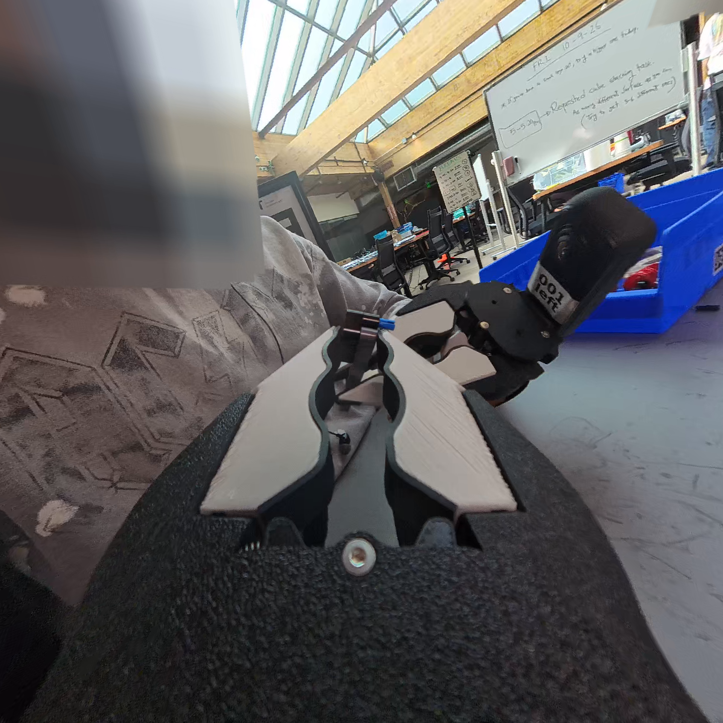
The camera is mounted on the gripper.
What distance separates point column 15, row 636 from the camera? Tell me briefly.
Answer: 20.3 cm, roughly.
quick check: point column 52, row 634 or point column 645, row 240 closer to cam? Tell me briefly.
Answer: Point column 645, row 240 is in front.
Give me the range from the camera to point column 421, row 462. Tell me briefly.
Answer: 7.3 cm.
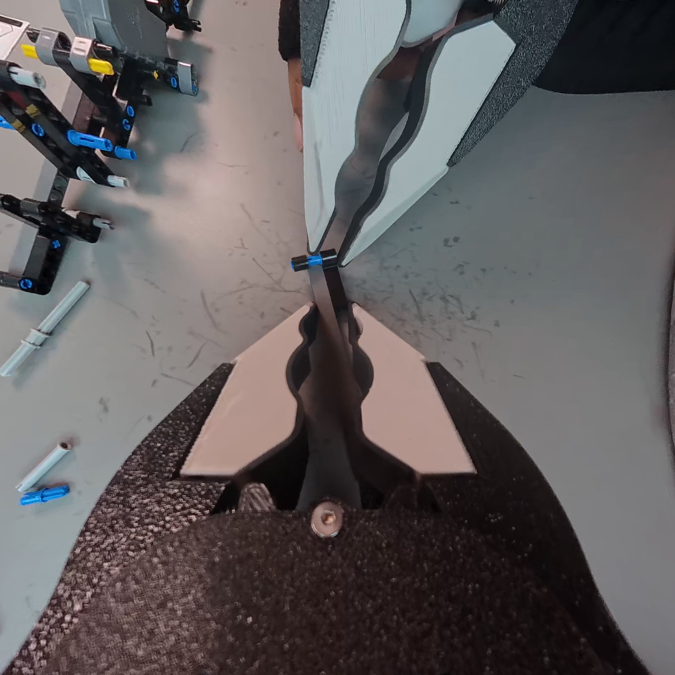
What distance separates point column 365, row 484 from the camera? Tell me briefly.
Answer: 13.5 cm, roughly.
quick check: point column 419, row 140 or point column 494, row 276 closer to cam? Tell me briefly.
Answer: Point column 419, row 140 is in front.
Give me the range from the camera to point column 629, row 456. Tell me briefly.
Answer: 14.5 cm.
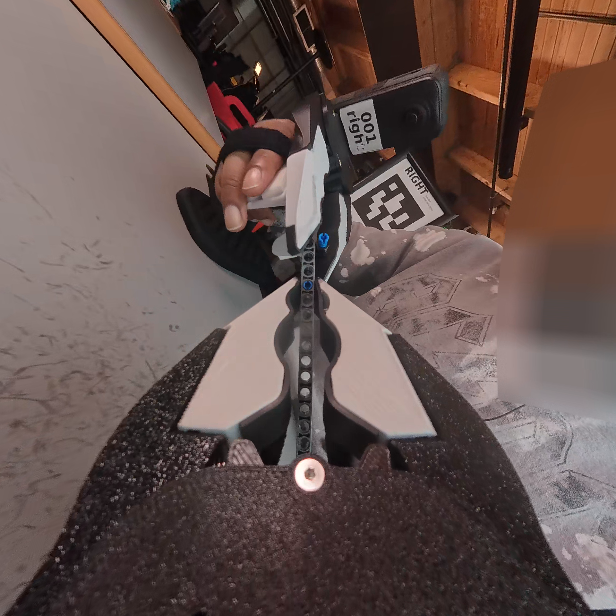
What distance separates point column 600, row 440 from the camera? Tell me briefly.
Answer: 21.1 cm, roughly.
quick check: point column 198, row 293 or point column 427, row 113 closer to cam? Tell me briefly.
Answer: Point column 427, row 113 is in front.
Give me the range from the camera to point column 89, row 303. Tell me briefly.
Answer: 15.3 cm.
